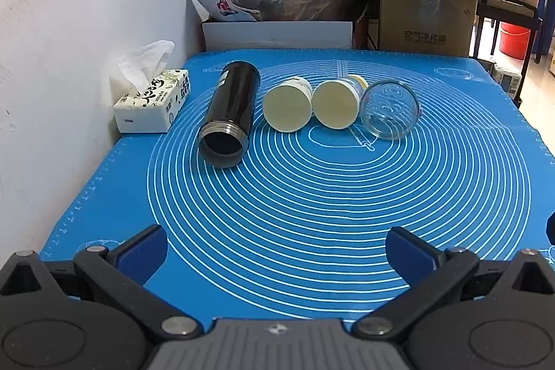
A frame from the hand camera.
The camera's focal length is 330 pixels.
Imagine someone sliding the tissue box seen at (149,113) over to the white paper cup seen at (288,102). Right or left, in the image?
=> right
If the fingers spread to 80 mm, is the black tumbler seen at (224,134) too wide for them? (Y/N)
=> N.
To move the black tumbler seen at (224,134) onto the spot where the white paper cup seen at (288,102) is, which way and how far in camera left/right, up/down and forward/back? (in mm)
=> 79 right, 46 up, 58 forward
